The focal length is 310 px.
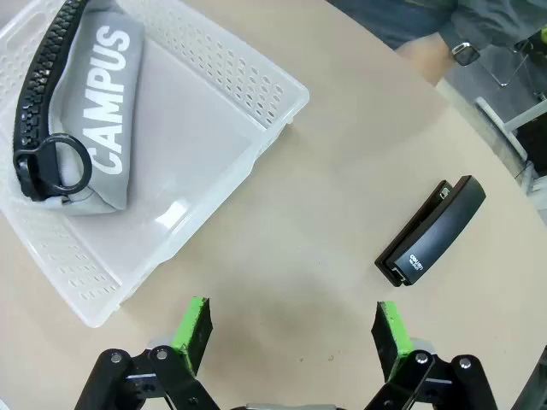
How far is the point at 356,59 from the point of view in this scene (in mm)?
305

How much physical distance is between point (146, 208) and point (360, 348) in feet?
0.738

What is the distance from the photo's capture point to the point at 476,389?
8.1 centimetres

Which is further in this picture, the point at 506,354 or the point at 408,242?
the point at 506,354

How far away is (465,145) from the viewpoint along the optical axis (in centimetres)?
30.6

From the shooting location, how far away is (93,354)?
225 mm

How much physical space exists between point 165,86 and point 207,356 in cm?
25.0

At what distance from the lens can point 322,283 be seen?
26.0 centimetres

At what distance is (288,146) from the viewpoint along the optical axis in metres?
0.276

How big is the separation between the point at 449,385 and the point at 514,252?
0.299 meters

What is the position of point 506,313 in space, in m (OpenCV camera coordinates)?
(0.274, 0.120, 0.280)

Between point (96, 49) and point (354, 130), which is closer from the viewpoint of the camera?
point (96, 49)

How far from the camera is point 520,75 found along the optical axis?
1.537 meters

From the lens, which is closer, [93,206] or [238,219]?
[93,206]

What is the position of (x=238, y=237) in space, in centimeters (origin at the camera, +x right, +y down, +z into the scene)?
(-3.0, 2.2, 25.7)

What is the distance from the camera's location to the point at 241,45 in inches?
8.16

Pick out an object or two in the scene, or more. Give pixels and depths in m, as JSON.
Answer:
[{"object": "black stapler", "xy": [432, 231], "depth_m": 0.235}, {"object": "basket", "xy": [257, 102], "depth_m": 0.248}, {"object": "watch", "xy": [461, 53], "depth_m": 0.322}]

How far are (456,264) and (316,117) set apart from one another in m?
0.207
